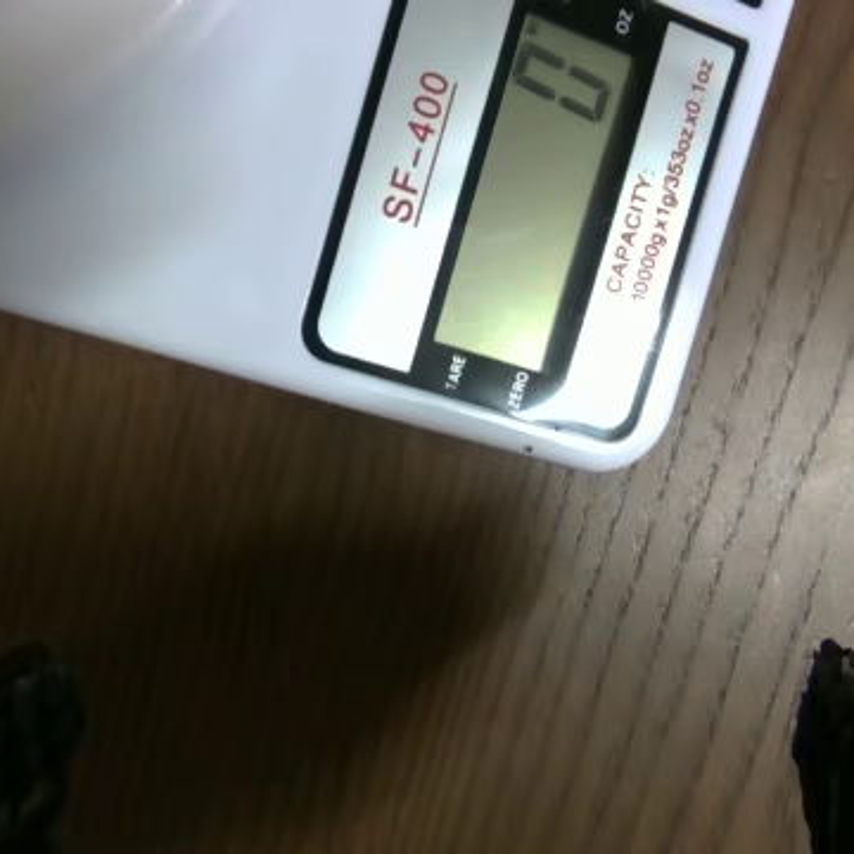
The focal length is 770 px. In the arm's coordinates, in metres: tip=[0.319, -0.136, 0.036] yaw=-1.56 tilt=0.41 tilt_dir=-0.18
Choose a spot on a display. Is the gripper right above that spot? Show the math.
Display: at (549, 141)
Going straight down, the gripper lands at: (420, 599)
Error right in the image ≈ 0.018 m
Error up in the image ≈ 0.078 m
Image right, in the arm's axes = (cos(yaw), sin(yaw)) = (cos(-1.56), sin(-1.56)) = (0.011, -1.000)
Image up, in the arm's axes = (-sin(yaw), cos(yaw)) = (1.000, 0.011)
Move = error right × image right + error up × image up = 0.018 × (0.011, -1.000) + 0.078 × (1.000, 0.011) = (0.078, -0.017) m
New position = tip + move = (0.319, -0.136) + (0.078, -0.017) = (0.397, -0.153) m
Length of the move = √(0.078² + (-0.017)²) = 0.080 m
Lined up (within 0.02 m)? 0.080 ≥ 0.02, so no
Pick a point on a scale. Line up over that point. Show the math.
Scale: at (380, 205)
Going straight down, the gripper lands at: (420, 599)
Error right in the image ≈ -0.007 m
Error up in the image ≈ 0.066 m
Image right, in the arm's axes = (cos(yaw), sin(yaw)) = (cos(-1.56), sin(-1.56)) = (0.011, -1.000)
Image up, in the arm's axes = (-sin(yaw), cos(yaw)) = (1.000, 0.011)
Move = error right × image right + error up × image up = -0.007 × (0.011, -1.000) + 0.066 × (1.000, 0.011) = (0.066, 0.008) m
New position = tip + move = (0.319, -0.136) + (0.066, 0.008) = (0.385, -0.128) m
Length of the move = √(0.066² + 0.008²) = 0.066 m
Lined up already (within 0.02 m)? 0.066 ≥ 0.02, so no
